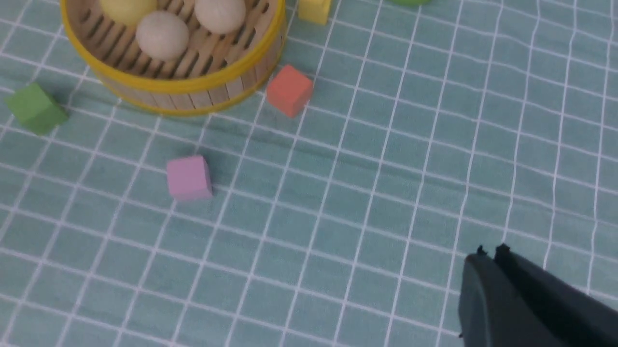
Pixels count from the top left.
How broad is the green cube in inches? Answer in a sentence.
Answer:
I'd estimate 1.6 inches.
